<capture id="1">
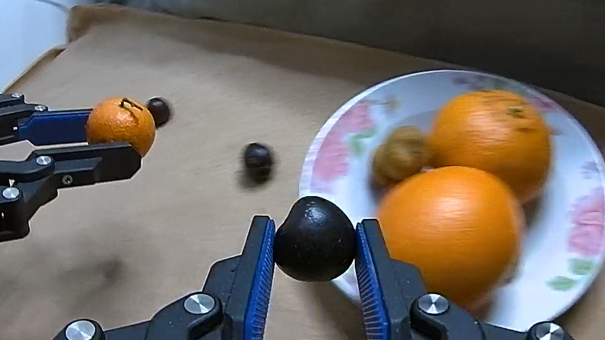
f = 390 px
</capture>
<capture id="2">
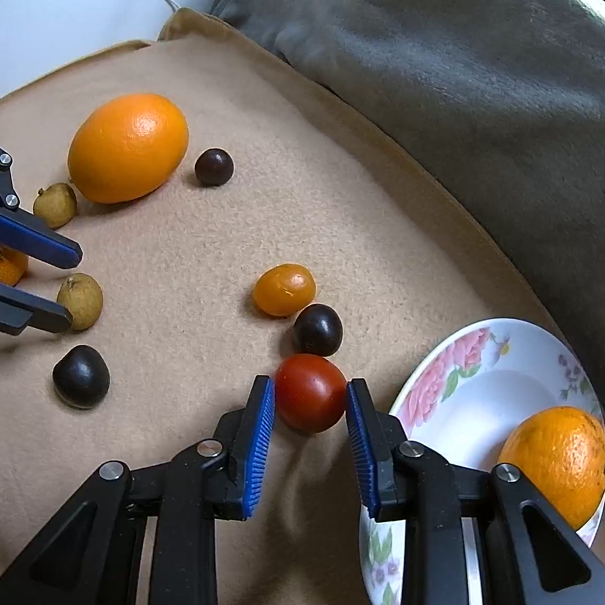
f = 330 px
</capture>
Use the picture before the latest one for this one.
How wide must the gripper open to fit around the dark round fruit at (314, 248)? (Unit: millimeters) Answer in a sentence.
In reality, the dark round fruit at (314, 248) is 24 mm wide.
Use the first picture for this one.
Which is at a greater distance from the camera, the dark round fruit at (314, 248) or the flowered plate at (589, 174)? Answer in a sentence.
Between the dark round fruit at (314, 248) and the flowered plate at (589, 174), the object deeper in the scene is the flowered plate.
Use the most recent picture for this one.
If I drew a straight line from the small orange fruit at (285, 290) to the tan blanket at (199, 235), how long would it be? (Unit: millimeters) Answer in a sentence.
The real-world distance between the small orange fruit at (285, 290) and the tan blanket at (199, 235) is approximately 62 mm.
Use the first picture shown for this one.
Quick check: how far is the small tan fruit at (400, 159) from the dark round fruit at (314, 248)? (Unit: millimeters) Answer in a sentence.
The straight-line distance between the small tan fruit at (400, 159) and the dark round fruit at (314, 248) is 96 mm.
